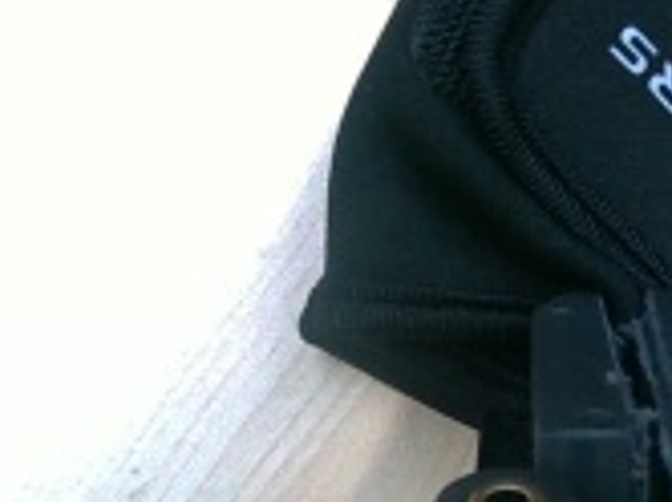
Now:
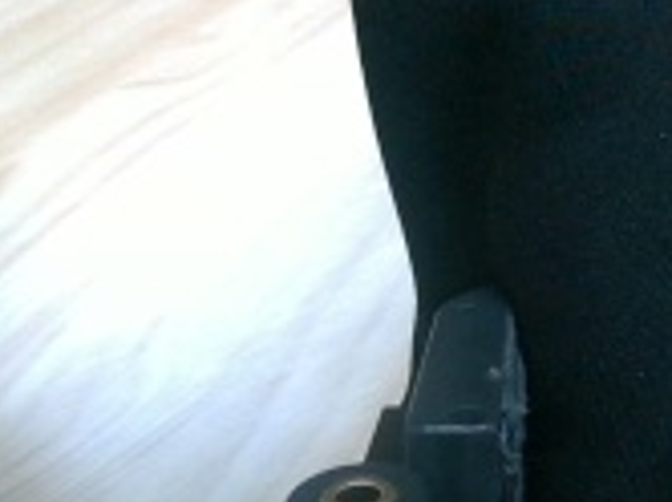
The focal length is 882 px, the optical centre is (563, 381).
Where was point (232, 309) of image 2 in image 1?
out of view
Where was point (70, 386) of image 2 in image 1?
out of view
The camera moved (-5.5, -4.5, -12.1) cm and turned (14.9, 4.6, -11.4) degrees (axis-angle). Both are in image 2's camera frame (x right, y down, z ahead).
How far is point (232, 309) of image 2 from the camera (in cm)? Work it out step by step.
In image 1: out of view, so can't triangulate
Estimated depth ≈ 25.5 cm
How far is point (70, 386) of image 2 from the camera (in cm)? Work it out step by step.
In image 1: out of view, so can't triangulate
Estimated depth ≈ 23.7 cm
